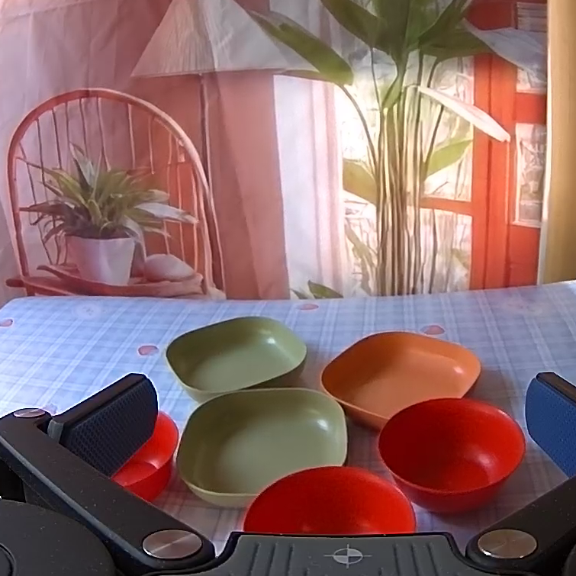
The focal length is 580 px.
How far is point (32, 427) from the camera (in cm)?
8.1
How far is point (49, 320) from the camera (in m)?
0.763
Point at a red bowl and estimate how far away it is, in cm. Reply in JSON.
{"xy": [319, 500], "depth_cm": 39.4}
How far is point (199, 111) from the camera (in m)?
0.829
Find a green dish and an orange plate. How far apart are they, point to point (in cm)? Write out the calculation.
Green dish: at (246, 352), depth: about 66.5 cm
Orange plate: at (387, 372), depth: about 61.2 cm
Difference in the image plane: about 16.2 cm
Depth difference = 66.5 - 61.2 = 5.3 cm
Straight-line distance = sqrt(difference in the image plane^2 + depth difference^2) = sqrt(16.2^2 + 5.3^2) = 17.0 cm
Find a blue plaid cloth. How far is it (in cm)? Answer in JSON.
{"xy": [43, 352], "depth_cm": 67.6}
